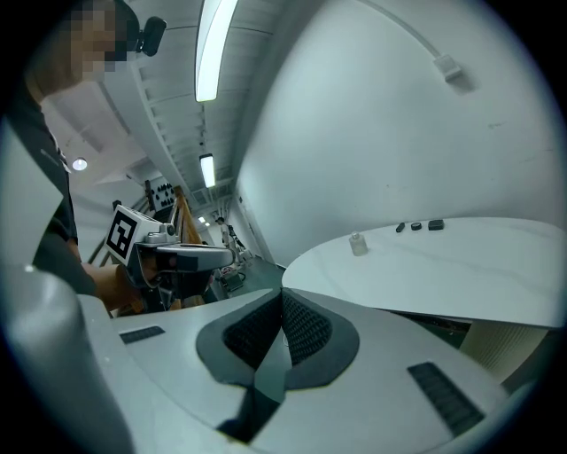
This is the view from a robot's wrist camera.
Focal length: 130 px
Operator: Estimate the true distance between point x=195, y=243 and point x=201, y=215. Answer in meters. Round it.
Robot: 2.1
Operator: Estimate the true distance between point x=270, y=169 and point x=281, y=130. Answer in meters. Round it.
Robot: 0.5
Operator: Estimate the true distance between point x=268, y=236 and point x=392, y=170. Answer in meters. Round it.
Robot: 2.2
